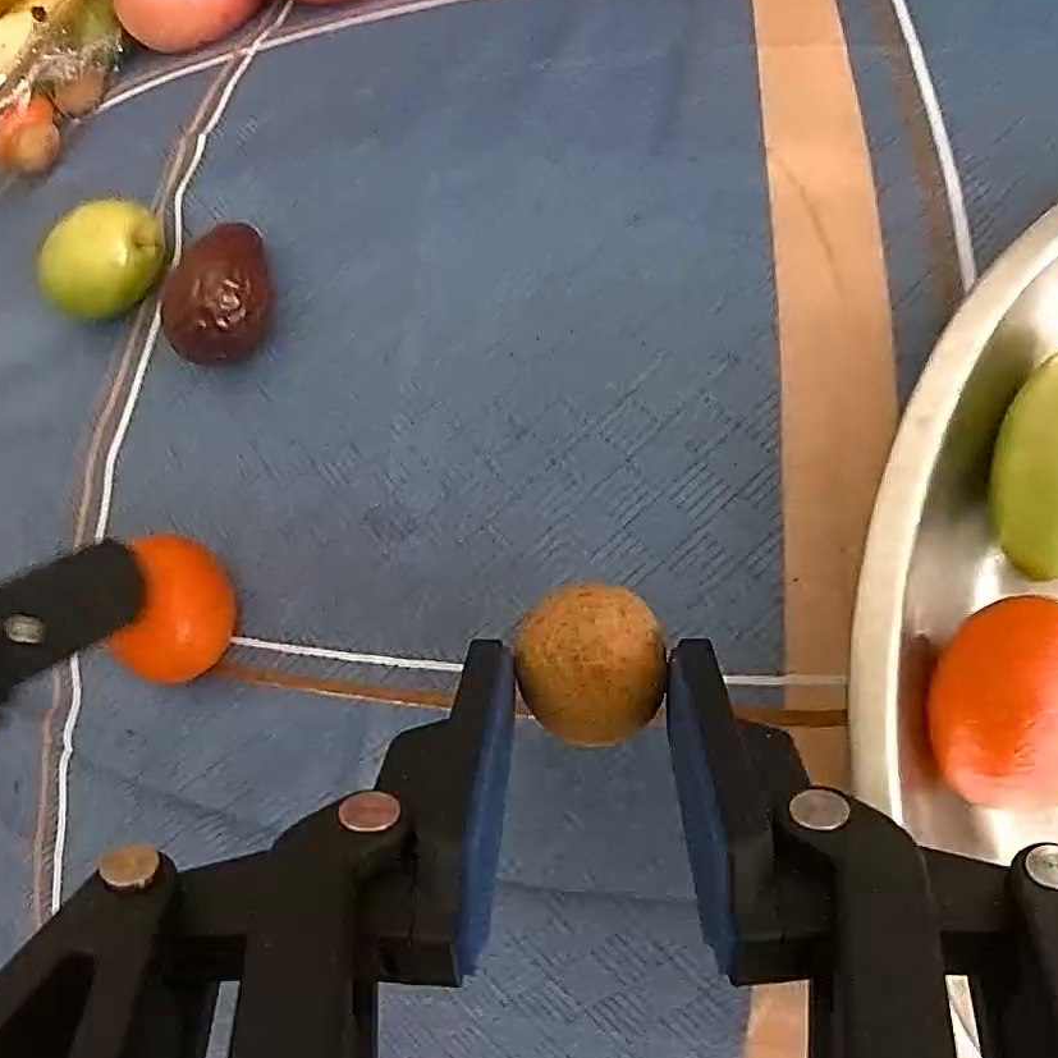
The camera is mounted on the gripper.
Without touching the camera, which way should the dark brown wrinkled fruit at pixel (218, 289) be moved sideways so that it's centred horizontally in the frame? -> right
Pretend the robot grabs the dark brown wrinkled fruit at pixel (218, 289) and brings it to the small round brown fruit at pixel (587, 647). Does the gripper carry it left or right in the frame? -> right
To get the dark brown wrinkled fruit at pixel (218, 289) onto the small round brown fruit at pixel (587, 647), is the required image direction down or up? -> down
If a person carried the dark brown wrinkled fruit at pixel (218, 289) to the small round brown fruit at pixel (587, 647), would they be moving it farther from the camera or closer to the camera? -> closer
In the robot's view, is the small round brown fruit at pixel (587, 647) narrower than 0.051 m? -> yes
